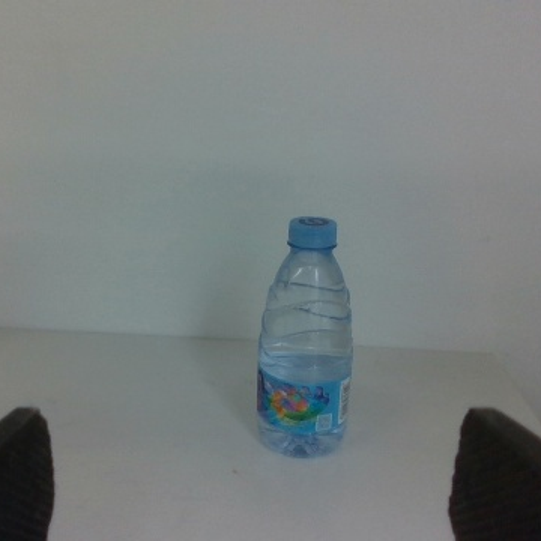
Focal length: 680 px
Before I do anything, I need to know how wide the bottle near <304, 374> is. Tell me briefly. Something like 62 millimeters.
How long would the bottle near <304, 374> be if I held it up to a ruler? Tell me briefly. Around 169 millimeters long.
How far away from the viewer does the bottle near <304, 374> sit? Tell me briefly. The bottle near <304, 374> sits about 460 millimeters away.
What distance separates the blue cap from the camera? Tell me briefly. Roughly 439 millimeters from the viewpoint.
